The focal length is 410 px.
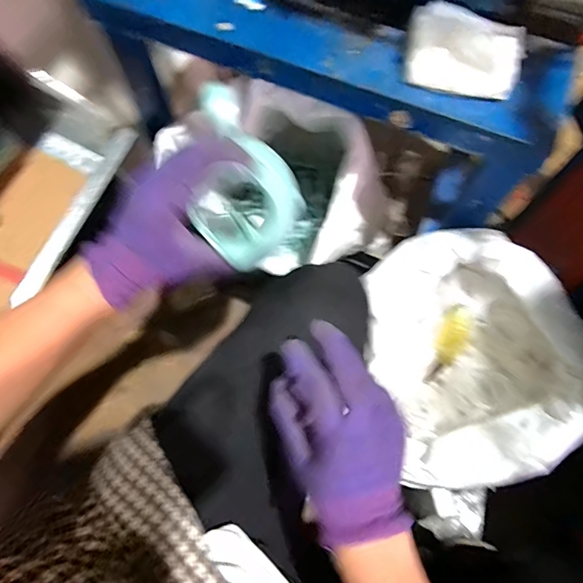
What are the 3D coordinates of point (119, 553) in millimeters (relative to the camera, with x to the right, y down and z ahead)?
(-144, 219, 354)

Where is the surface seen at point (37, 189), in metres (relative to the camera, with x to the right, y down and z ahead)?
(-0.550, -0.221, 0.905)

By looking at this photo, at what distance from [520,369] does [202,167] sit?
63.5 cm

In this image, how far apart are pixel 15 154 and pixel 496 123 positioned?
2.756ft

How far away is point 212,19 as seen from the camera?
1.779ft

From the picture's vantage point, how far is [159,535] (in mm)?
361

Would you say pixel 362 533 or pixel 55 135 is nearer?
pixel 362 533

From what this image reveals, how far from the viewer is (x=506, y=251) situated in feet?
1.981

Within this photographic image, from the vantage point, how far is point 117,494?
1.306 ft

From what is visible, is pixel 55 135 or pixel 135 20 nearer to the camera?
pixel 135 20

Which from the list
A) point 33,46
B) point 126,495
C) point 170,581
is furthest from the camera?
point 33,46

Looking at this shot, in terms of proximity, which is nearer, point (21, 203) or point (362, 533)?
point (362, 533)

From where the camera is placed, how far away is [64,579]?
249mm

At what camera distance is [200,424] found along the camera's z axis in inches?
15.59

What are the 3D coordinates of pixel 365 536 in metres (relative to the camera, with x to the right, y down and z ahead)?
(0.053, 0.174, 0.297)

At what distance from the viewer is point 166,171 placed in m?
0.339

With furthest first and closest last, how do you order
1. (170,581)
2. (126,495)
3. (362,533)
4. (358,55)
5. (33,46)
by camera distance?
(33,46) → (358,55) → (126,495) → (170,581) → (362,533)

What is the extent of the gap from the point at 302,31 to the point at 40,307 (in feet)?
1.481

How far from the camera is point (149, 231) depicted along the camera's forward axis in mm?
340

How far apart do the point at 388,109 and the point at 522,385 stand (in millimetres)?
498

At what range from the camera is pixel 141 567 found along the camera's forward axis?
34.2 cm

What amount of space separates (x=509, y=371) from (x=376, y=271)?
0.312 meters

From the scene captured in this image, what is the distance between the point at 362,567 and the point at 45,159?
0.942 metres
